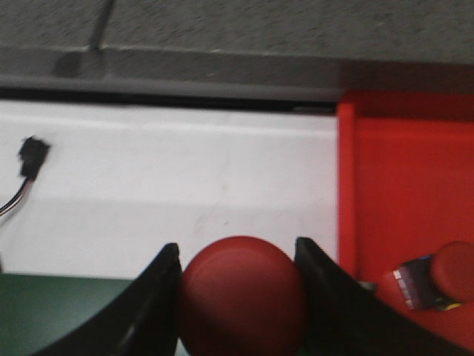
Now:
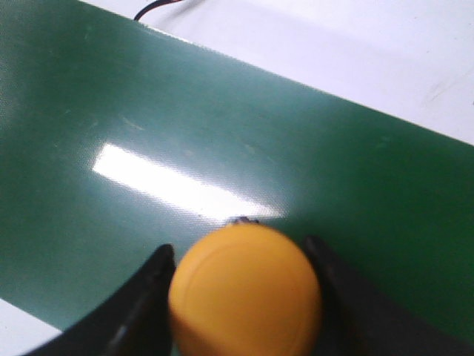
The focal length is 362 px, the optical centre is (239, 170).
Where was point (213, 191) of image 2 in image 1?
out of view
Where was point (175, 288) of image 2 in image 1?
moved
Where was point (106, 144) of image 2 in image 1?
out of view
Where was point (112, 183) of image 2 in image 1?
out of view
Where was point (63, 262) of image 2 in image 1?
out of view
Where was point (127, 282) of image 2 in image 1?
on the gripper
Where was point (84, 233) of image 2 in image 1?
out of view
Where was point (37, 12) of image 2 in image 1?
out of view
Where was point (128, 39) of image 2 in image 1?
out of view
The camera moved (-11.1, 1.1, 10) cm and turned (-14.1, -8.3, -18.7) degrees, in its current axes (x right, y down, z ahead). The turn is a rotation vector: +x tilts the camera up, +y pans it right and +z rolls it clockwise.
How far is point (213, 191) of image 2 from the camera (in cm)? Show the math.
Same point in image 1: out of view, so can't triangulate
Depth by eye: about 17.1 cm
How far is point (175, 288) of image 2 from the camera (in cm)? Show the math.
Same point in image 1: it moved, so can't triangulate
Depth by eye: about 9.7 cm
